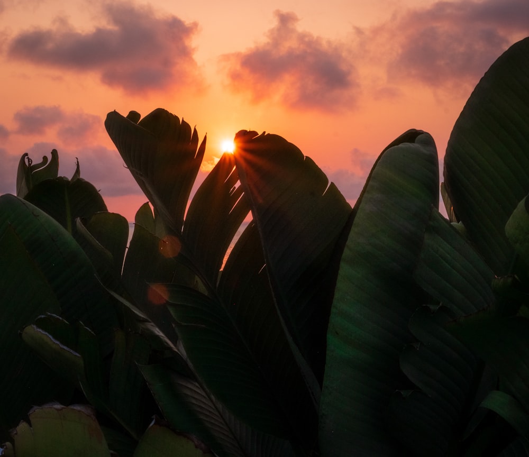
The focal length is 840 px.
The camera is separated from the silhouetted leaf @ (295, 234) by 7.6 feet.
